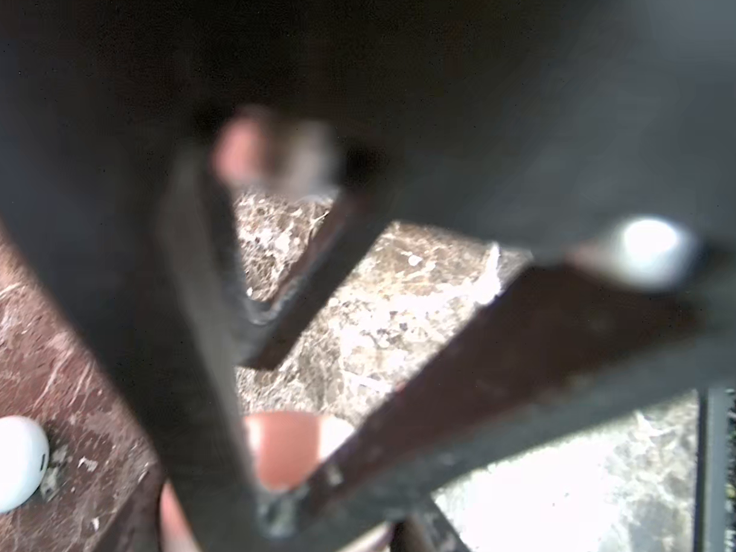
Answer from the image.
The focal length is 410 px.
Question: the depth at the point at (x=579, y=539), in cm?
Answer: 24 cm

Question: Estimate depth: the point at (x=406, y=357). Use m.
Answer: 0.26 m

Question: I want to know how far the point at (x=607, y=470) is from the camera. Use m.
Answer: 0.25 m

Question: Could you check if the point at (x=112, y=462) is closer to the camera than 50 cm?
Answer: yes

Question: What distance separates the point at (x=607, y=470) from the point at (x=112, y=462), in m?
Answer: 0.28 m

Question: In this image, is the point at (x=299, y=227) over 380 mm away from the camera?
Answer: no

